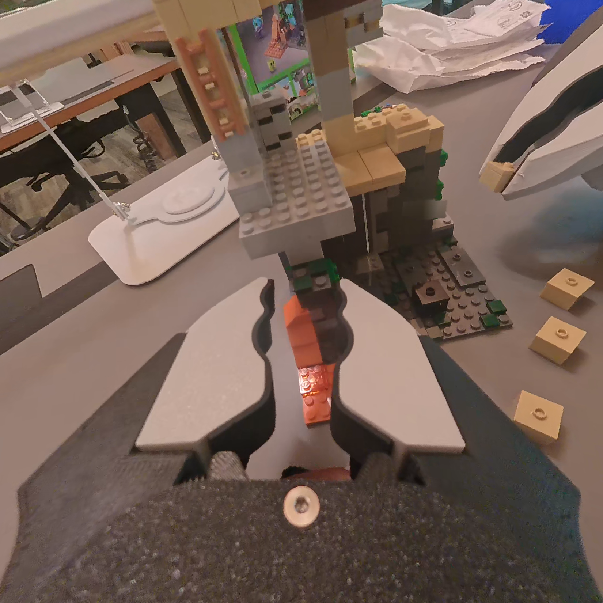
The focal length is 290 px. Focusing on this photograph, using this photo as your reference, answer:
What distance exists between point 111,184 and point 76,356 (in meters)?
2.199

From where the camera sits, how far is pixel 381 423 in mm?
66

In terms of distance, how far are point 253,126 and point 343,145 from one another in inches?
2.03

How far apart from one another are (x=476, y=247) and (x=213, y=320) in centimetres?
20.0

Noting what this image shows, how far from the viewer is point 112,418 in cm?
6.7

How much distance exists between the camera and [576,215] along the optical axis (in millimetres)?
210

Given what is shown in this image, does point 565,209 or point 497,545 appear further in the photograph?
point 565,209

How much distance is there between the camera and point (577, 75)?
6.15 inches

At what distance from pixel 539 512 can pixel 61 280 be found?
0.400 m

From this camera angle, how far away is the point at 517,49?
0.380 meters

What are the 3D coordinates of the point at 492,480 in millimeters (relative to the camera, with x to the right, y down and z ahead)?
(37, 35, 56)

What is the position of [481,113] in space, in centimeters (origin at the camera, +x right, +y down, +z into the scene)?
(20.2, -21.1, 32.9)

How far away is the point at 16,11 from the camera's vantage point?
0.188 metres

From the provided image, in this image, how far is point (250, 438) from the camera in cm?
7.0

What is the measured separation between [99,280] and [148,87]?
149.8 cm

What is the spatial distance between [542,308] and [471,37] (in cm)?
44.3

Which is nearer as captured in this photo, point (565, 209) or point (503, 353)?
point (503, 353)

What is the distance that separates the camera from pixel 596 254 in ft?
0.610

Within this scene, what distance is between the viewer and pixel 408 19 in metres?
0.422

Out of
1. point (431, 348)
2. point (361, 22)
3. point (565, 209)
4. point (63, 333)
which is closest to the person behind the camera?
point (431, 348)

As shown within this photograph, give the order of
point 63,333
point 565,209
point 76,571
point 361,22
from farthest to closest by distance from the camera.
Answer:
point 63,333 > point 565,209 > point 361,22 > point 76,571

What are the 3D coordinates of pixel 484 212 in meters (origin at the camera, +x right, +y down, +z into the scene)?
(0.146, -0.070, 0.233)

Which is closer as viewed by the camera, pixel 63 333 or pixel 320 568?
pixel 320 568
